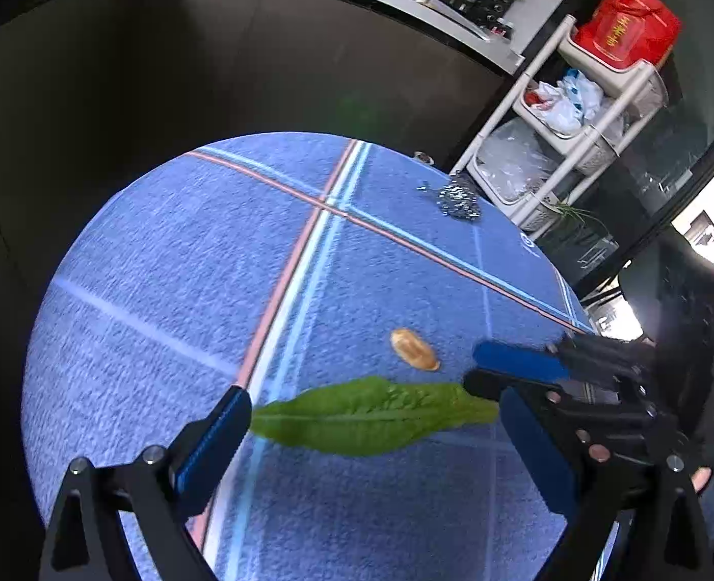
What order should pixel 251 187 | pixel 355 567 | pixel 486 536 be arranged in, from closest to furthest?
pixel 355 567 → pixel 486 536 → pixel 251 187

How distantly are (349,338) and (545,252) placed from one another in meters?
1.071

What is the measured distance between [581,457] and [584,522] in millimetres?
24

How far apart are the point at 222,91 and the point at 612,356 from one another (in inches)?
40.56

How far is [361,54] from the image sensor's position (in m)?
0.767

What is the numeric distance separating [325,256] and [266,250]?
1.72 inches

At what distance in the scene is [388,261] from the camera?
0.249 m

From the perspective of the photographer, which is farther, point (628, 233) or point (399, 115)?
point (399, 115)

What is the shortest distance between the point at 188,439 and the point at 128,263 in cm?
13.6

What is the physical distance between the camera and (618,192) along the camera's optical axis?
2.329 ft

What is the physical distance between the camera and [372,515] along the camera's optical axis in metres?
0.133

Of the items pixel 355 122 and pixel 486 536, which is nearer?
pixel 486 536

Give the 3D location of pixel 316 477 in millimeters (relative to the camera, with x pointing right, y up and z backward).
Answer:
(-22, -93, -137)

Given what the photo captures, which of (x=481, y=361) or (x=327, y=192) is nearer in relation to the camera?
(x=481, y=361)

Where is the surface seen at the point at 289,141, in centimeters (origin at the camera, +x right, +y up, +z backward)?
(-7.2, 15.5, -29.5)

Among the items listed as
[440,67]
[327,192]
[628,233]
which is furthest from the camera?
[440,67]

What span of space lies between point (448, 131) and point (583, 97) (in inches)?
23.33

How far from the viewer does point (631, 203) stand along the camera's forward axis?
67.4cm

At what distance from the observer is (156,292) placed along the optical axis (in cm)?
15.6

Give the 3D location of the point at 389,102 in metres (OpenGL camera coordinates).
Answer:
(0.103, 0.652, -0.945)

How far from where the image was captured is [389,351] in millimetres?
201

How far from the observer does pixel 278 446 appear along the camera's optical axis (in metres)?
0.139

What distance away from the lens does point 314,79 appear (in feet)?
2.636
